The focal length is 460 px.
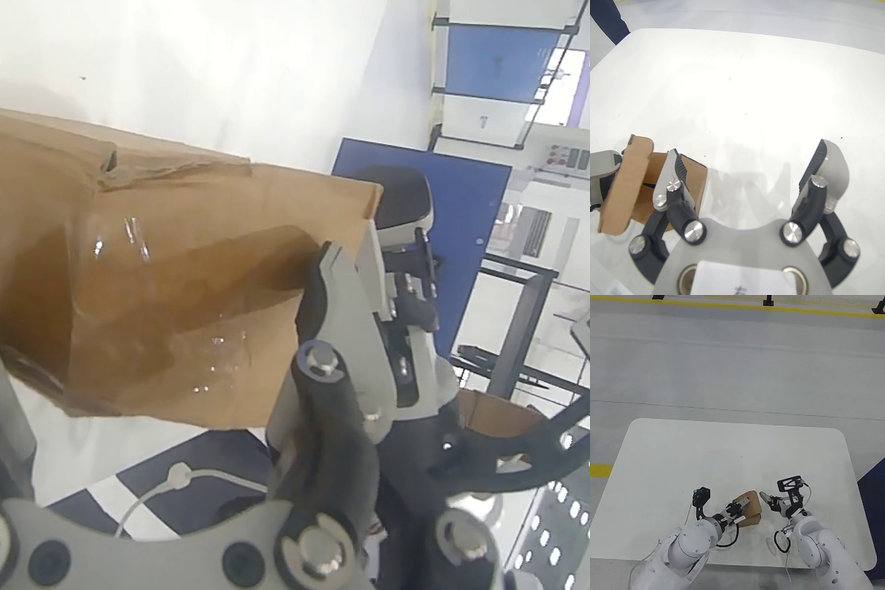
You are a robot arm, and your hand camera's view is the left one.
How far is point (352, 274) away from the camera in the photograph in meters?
0.14

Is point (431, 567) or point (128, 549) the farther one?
point (431, 567)

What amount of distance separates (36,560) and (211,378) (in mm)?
80

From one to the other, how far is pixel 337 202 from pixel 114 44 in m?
0.13

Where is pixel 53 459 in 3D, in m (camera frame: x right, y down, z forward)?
(-0.135, 0.097, 0.245)

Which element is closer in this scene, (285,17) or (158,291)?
(158,291)

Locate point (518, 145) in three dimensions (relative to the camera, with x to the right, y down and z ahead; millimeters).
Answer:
(2475, -1700, 5859)

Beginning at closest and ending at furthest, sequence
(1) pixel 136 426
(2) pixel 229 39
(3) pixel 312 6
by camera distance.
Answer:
(2) pixel 229 39 → (1) pixel 136 426 → (3) pixel 312 6

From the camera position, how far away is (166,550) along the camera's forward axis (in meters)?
0.06

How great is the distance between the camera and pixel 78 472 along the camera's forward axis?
275 millimetres

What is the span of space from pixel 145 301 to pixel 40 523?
56mm

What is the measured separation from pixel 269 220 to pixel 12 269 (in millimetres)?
69

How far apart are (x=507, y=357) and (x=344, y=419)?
192.0 cm

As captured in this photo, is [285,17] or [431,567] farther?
[285,17]

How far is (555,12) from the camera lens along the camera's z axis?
382.6 centimetres

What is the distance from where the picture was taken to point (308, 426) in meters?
0.09

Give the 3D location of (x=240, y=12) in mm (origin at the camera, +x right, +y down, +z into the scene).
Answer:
(-30, -178, 276)

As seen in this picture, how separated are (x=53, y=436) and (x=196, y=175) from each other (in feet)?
0.68

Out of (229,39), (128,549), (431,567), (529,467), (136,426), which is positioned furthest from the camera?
(136,426)

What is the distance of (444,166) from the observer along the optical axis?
649 mm

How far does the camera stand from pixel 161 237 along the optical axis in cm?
10.3

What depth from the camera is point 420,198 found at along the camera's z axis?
279 mm

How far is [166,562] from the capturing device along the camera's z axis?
61 mm
